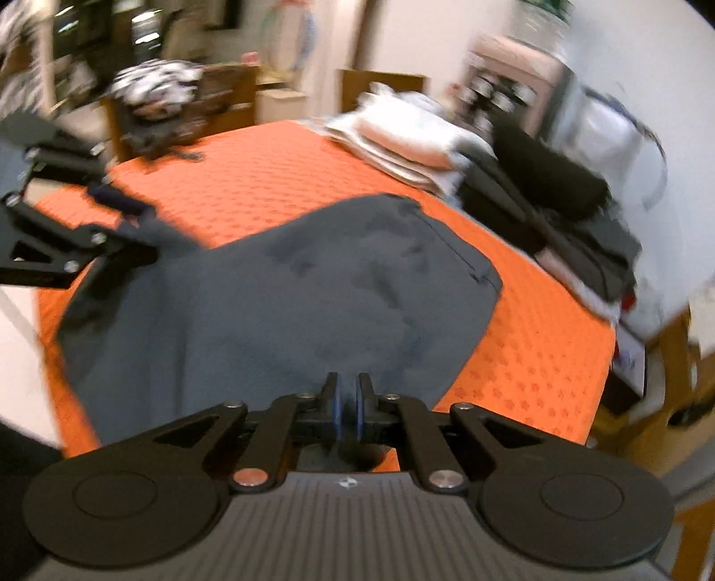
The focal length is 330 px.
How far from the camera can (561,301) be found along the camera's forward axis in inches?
16.48

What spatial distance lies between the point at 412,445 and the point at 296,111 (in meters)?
3.128

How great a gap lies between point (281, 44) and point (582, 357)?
3531 mm

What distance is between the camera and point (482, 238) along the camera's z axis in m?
0.486

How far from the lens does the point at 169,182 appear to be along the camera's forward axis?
470 mm

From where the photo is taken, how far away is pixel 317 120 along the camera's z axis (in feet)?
2.457

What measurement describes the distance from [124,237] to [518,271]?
0.476 metres

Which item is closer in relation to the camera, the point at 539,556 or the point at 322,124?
the point at 539,556

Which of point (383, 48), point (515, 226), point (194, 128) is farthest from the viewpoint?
point (383, 48)

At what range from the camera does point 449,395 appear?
29.2 centimetres

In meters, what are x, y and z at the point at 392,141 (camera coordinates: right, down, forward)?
(0.074, -0.281, 0.532)

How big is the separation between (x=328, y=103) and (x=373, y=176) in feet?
8.794

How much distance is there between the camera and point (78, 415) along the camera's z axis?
0.665ft

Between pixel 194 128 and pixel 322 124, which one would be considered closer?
pixel 194 128

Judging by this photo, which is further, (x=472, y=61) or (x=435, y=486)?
(x=472, y=61)

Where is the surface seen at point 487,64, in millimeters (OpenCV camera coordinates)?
(398, -688, 723)

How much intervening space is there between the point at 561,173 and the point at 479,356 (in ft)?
1.034

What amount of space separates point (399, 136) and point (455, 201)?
150 mm

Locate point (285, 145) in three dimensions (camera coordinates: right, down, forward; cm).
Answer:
(-13.0, -31.7, 61.5)

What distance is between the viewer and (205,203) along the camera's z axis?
0.438 metres

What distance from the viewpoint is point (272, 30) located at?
2495 millimetres

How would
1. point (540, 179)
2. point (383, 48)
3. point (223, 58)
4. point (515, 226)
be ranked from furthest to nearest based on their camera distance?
1. point (223, 58)
2. point (383, 48)
3. point (515, 226)
4. point (540, 179)

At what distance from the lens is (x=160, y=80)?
1.625 ft
